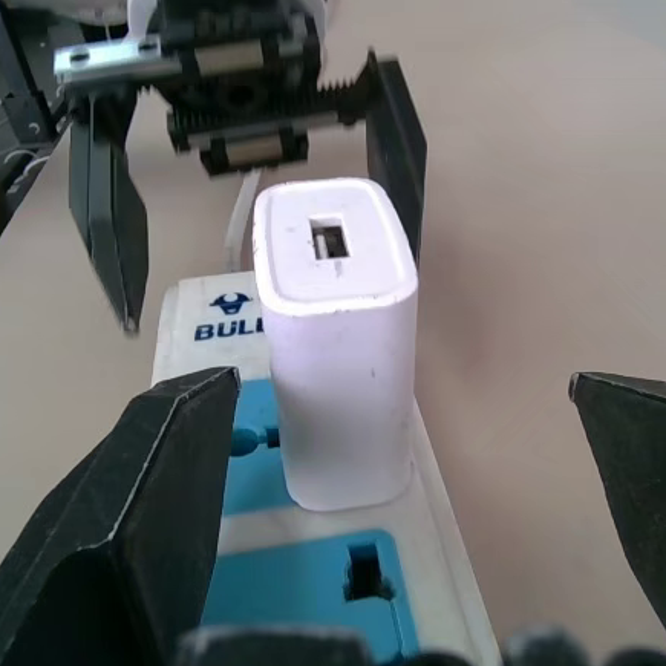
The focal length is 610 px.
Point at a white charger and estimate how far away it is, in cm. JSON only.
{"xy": [331, 340], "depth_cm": 8.8}
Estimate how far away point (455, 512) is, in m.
0.119
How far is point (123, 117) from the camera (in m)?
0.165
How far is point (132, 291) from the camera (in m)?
0.150
